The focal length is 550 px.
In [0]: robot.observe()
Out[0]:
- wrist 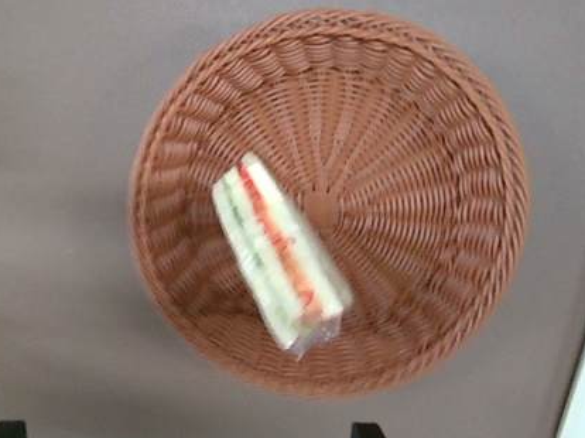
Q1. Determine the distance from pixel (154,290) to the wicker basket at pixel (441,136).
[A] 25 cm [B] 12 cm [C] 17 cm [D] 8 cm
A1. A

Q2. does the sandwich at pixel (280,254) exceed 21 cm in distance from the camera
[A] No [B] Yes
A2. B

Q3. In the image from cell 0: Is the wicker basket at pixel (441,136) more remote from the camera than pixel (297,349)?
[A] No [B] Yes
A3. B

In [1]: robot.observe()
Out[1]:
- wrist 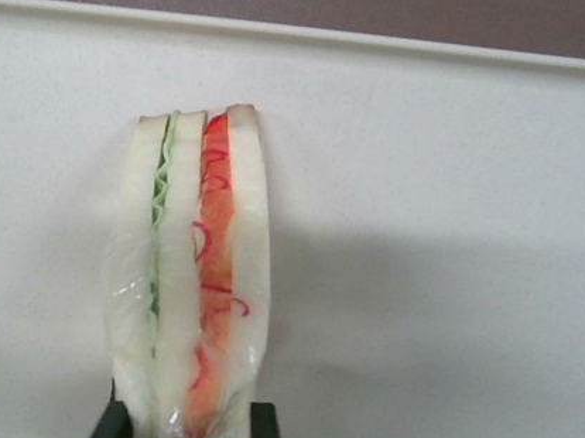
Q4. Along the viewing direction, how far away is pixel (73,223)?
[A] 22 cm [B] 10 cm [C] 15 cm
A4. A

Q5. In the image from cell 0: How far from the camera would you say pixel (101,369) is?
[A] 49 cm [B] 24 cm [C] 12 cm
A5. A

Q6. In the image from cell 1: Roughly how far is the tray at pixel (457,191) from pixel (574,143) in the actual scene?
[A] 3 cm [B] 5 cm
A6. B

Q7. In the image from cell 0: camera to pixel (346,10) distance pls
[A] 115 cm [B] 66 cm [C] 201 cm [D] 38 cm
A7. D

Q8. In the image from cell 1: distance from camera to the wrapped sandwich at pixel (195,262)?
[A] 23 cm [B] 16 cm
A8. B

